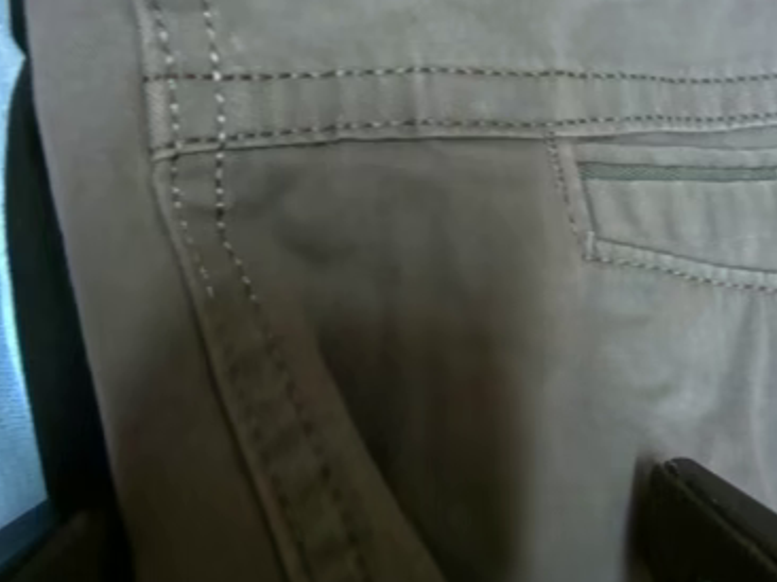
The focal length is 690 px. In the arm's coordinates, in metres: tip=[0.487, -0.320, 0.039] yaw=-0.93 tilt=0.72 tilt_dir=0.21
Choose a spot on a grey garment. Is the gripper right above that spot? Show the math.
Grey garment: pixel (485, 109)
Where the gripper would land: (387, 489)
Offset right in the picture ≈ 0.019 m
Offset up in the picture ≈ 0.062 m
Picture right, in the arm's axes = (cos(yaw), sin(yaw)) = (cos(-0.93), sin(-0.93)) = (0.598, -0.802)
Picture up, in the arm's axes = (-sin(yaw), cos(yaw)) = (0.802, 0.598)
Move = offset right * picture right + offset up * picture up = 0.019 * (0.598, -0.802) + 0.062 * (0.802, 0.598) = (0.061, 0.022) m
Target = tip + move = (0.487, -0.320) + (0.061, 0.022) = (0.548, -0.298) m
Length of the move = sqrt(0.061^2 + 0.022^2) = 0.065 m
Lined up (within 0.02 m)? 0.065 >= 0.02, so no
